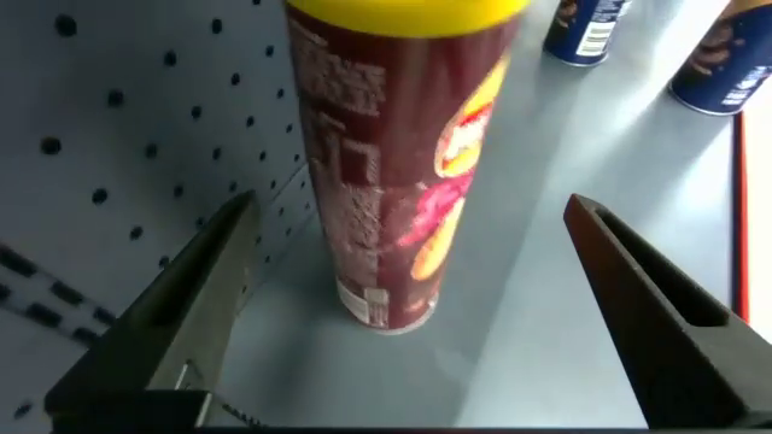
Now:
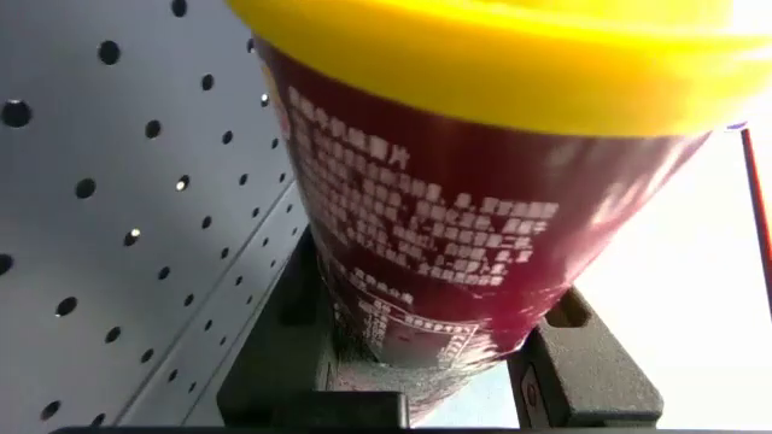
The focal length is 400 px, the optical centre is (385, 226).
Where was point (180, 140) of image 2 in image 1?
[250, 91]
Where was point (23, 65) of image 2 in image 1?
[175, 31]
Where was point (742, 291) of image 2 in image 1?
[708, 249]
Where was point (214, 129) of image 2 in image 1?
[271, 87]
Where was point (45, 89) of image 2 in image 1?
[182, 46]
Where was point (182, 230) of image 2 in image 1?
[246, 159]
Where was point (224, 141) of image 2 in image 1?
[278, 97]
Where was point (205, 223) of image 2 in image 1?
[261, 158]
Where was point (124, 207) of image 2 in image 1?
[214, 132]
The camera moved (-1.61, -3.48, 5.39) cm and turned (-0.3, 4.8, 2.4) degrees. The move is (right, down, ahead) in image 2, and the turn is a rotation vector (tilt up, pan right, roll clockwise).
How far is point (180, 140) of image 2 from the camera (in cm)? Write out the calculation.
Match in image 1: (250, 91)
Lens distortion: small
With the camera's turn undone = (250, 91) rotated by (0.3, -4.8, -2.4) degrees = (205, 91)
Shift in y = 91 - 140 = -49 px
Pixels from centre = 91 - 226 = -135 px
Depth = (focal length * move down - pixels from centre * move ahead) / shift = (400 * (-3.48) - (-135) * 5.39) / (-49) = (-1392 - (-727.65)) / (-49) = -664.35 / (-49) = 13.6 cm
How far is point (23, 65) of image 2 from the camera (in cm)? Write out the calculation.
Match in image 1: (175, 31)
Lens distortion: small
With the camera's turn undone = (175, 31) rotated by (0.3, -4.8, -2.4) degrees = (121, 29)
Shift in x = 121 - 23 = 98 px
Pixels from centre = 121 - 385 = -264 px
Depth = (focal length * move right - pixels from centre * move ahead) / shift = (400 * (-1.61) - (-264) * 5.39) / 98 = (-644 - (-1422.96)) / 98 = 778.96 / 98 = 7.9 cm
